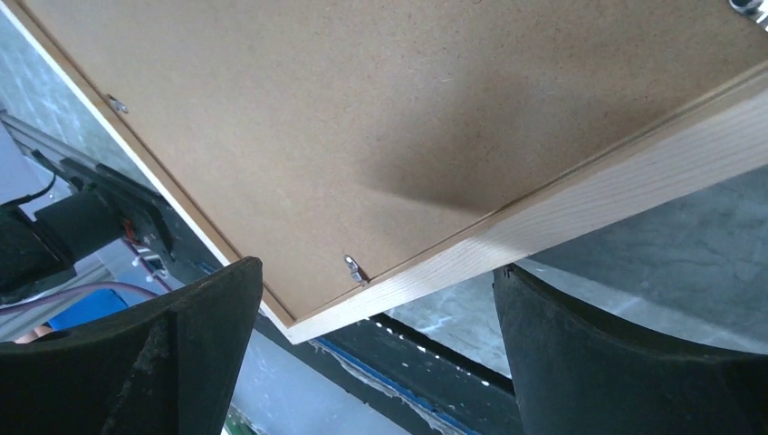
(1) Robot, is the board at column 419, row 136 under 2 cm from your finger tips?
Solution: no
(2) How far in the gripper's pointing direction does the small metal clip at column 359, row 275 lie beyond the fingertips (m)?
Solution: 0.034 m
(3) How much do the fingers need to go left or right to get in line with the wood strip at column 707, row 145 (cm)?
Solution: right by 8.4 cm
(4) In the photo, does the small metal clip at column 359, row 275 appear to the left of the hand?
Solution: yes
